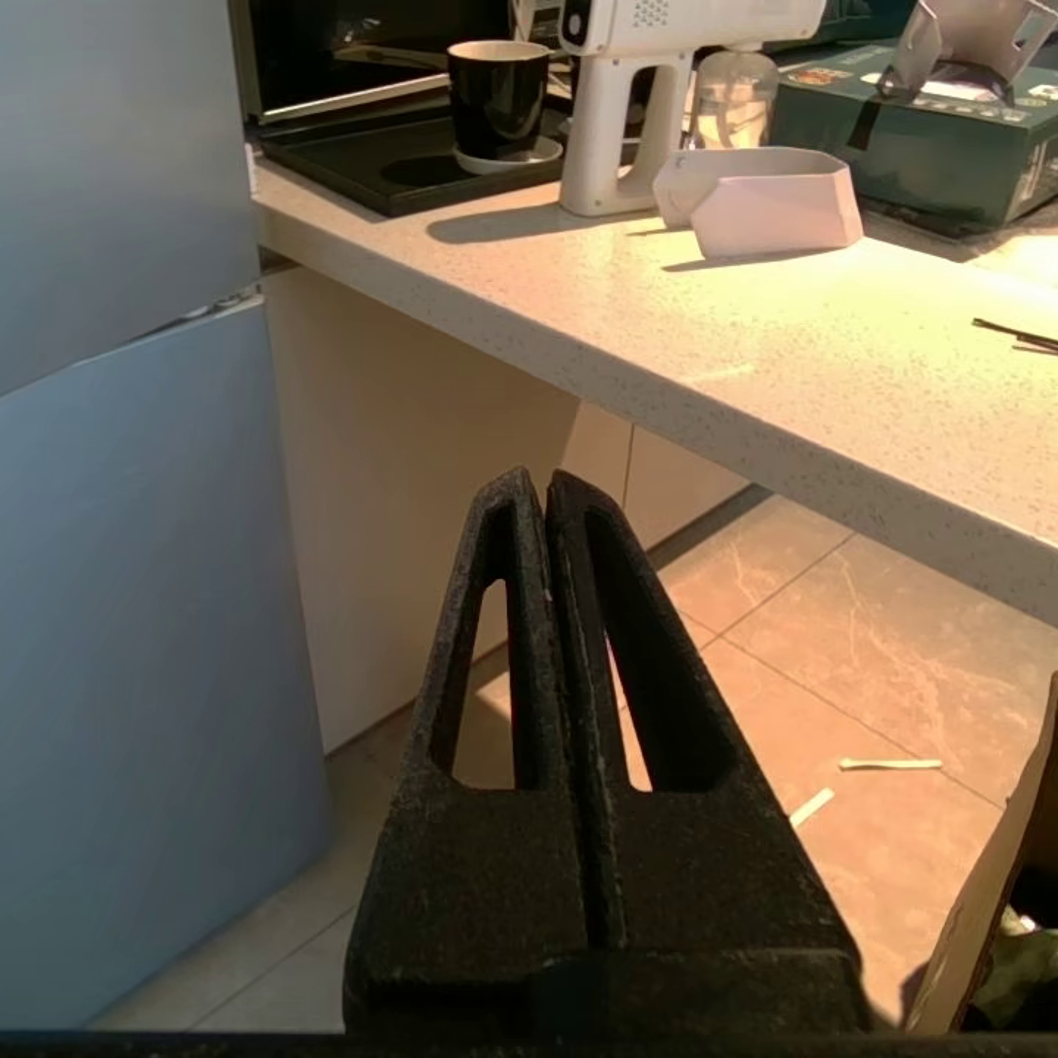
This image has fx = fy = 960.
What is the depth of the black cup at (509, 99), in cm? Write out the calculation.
Actual size ≈ 8.2 cm
Endpoints: (451, 99), (542, 99)
Apparent size = 542 − 451 = 91 px
Distance = focal length × actual size / apparent size = 960 × 8.2 / 91 = 86.5 cm
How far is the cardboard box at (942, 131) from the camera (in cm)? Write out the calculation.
Actual size ≈ 10.4 cm
Endpoints: (931, 212), (949, 83)
Apparent size = √((949 − 931)² + (212 − 83)²) = 130 px
Distance = focal length × actual size / apparent size = 960 × 10.4 / 130 = 76.8 cm
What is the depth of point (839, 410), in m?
0.55
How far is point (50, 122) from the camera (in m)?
0.64
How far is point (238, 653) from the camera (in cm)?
97.6
